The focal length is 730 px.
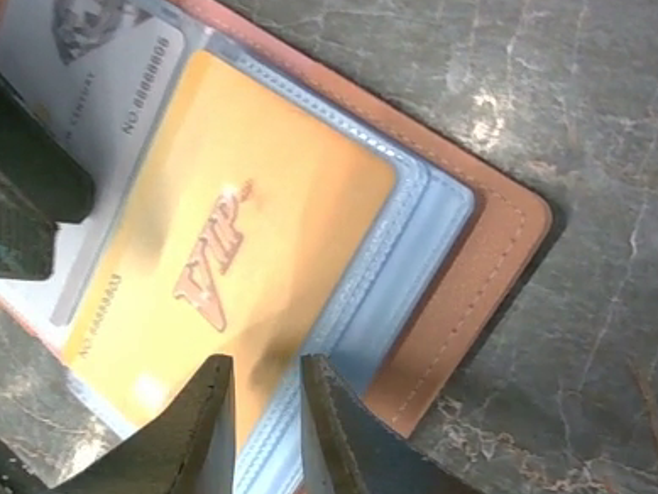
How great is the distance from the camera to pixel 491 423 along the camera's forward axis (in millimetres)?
144

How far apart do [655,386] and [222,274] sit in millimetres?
87

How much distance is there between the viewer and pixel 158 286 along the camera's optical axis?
0.553ft

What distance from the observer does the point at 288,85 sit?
155 mm

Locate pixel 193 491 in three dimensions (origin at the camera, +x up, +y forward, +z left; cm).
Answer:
(-2.7, 7.8, 1.5)

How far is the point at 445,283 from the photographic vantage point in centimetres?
14.5

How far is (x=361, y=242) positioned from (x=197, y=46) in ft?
0.199

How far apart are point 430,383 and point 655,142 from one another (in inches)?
2.36

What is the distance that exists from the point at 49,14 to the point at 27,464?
12.9 centimetres

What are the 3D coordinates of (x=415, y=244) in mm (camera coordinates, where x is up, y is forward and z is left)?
(0, 146, -17)

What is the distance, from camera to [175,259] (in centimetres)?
16.6

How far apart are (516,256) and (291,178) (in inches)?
1.87

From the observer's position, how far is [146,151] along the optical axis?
0.171m

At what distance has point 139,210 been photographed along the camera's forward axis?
0.563 ft

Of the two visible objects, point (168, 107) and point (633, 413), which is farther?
point (168, 107)

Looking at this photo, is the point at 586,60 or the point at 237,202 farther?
the point at 237,202

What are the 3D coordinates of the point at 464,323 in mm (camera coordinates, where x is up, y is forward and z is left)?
(-15, 145, -26)

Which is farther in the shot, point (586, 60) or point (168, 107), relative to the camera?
point (168, 107)

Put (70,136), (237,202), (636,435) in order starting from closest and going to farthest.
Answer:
(636,435)
(237,202)
(70,136)

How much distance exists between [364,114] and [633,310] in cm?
6.4

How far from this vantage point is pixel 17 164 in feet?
0.561

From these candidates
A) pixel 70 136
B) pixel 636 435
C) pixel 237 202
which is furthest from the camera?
pixel 70 136

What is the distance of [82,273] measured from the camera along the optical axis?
185 millimetres
